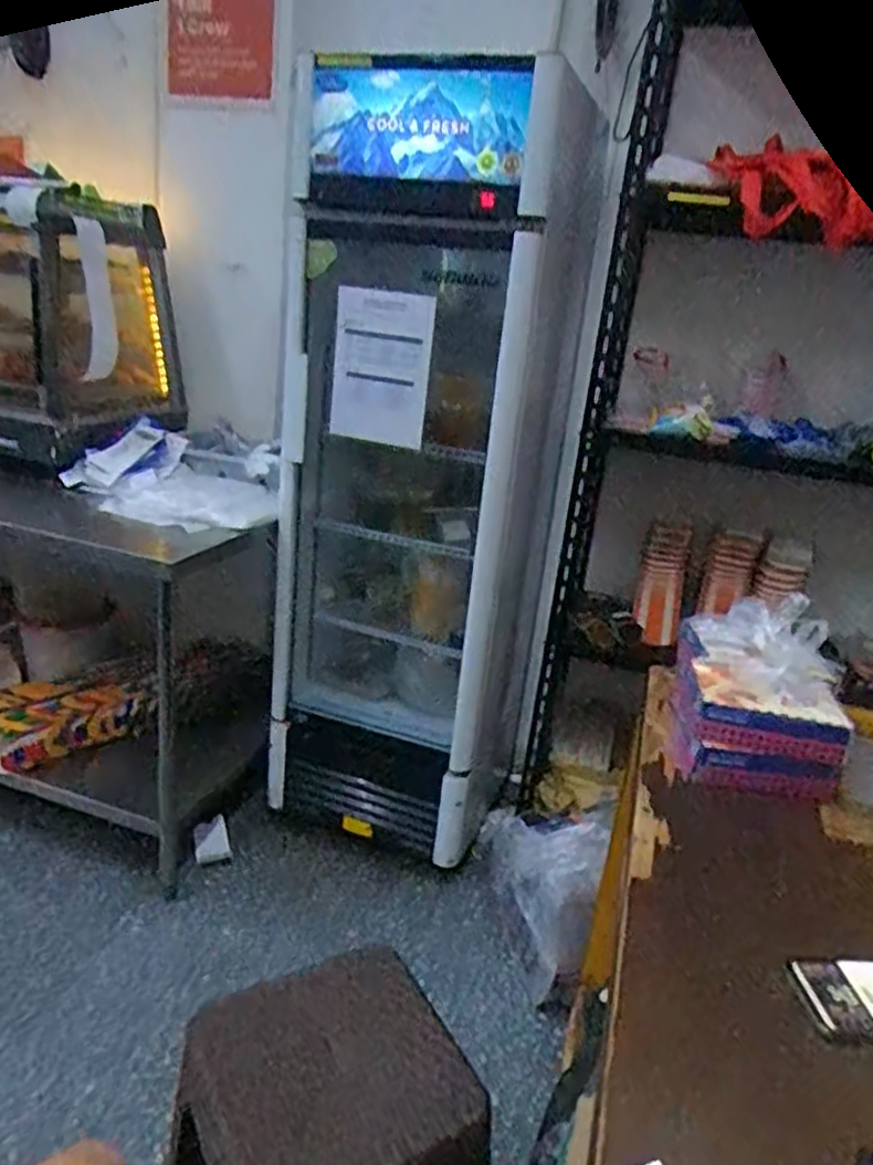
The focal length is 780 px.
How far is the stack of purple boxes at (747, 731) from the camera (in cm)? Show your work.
Edges: (670, 697), (850, 735)
Actual span ≈ 24.3 cm
Span in the image = √((850 - 670)² + (735 - 697)²) = 184 px
Depth = focal length · actual span / span in the image = 780 · 24.3 / 184 = 103.0 cm
